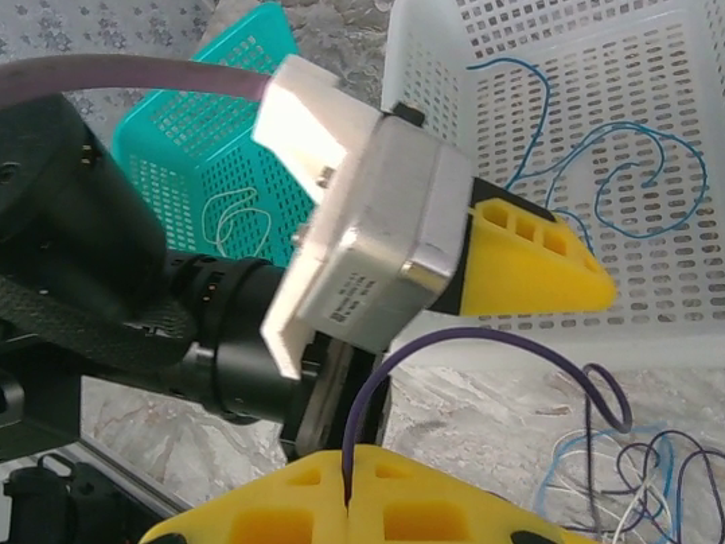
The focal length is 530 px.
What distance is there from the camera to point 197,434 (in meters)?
0.535

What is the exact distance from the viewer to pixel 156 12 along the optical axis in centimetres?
81.8

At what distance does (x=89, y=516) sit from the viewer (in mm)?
490

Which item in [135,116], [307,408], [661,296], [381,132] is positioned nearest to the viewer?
[381,132]

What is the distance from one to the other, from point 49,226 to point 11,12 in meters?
0.725

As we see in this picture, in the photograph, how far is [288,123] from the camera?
13.0 cm

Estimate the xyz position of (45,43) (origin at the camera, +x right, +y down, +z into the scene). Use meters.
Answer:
(-0.432, -0.310, 0.691)

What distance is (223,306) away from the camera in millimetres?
175

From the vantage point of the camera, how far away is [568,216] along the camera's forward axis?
424 millimetres

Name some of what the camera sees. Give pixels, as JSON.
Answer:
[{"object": "purple strand", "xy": [474, 334]}]

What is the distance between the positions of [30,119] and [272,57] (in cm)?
52.0

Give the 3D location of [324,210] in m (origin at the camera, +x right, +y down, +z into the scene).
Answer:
(-0.008, -0.013, 0.111)

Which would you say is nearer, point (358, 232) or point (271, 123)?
point (358, 232)

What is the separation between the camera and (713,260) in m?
0.367

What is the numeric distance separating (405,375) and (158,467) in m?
0.296

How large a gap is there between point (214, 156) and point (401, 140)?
60.8 centimetres

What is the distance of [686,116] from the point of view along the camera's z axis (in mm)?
407

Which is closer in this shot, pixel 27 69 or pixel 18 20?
pixel 27 69
